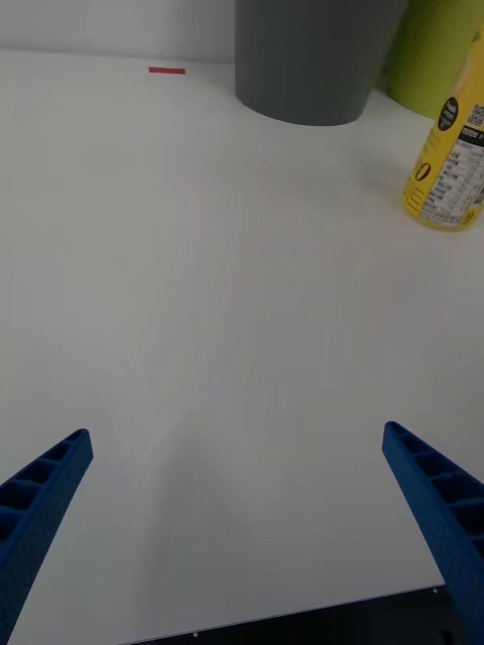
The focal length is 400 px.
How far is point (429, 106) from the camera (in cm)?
47.7
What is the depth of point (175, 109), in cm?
42.7
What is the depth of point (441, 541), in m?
0.098
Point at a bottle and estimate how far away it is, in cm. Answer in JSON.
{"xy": [448, 182], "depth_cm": 29.4}
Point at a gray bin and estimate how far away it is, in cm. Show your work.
Position in the image: (292, 61)
Opposite edges: (236, 62), (382, 62)
Apparent size = 382 - 236 = 146 px
Actual size ≈ 15.5 cm
Distance from the camera = focal length · actual size / apparent size = 400 · 15.5 / 146 = 42.5 cm
